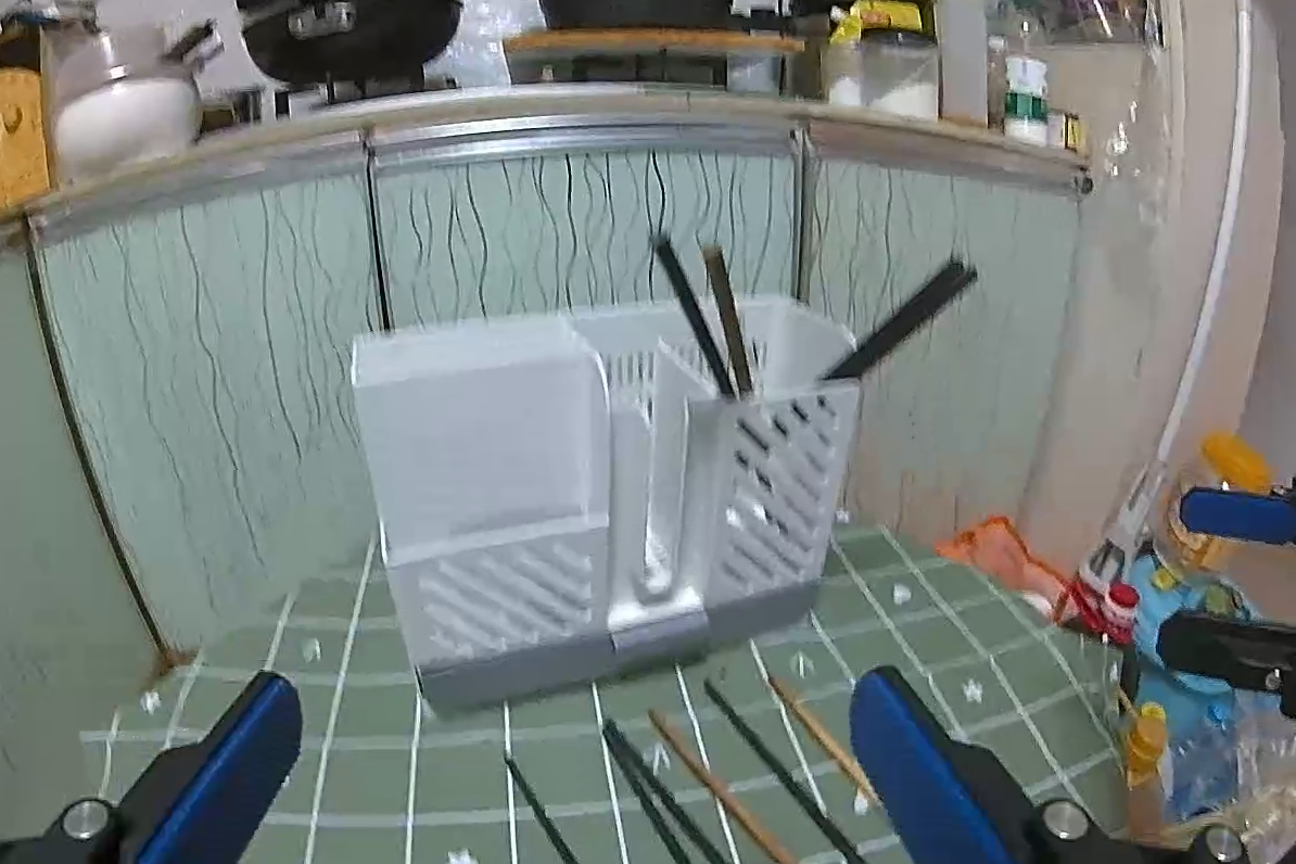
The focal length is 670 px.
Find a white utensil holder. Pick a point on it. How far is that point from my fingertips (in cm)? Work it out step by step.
Where the fingertips would meet: at (568, 671), depth ≈ 13.1 cm
White utensil holder: at (580, 517), depth ≈ 31.0 cm
Ahead = object depth - fingertip depth = 31.0 - 13.1 = 17.9 cm
Right of the fingertips ≈ 0.5 cm
Down from the fingertips ≈ -2.6 cm
Straight-line distance = √(ahead² + right² + down²) = √(17.9² + 0.5² + (-2.6)²) = 18.1 cm
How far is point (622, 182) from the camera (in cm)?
61.9
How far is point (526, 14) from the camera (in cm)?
96.8
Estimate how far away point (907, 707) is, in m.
0.090
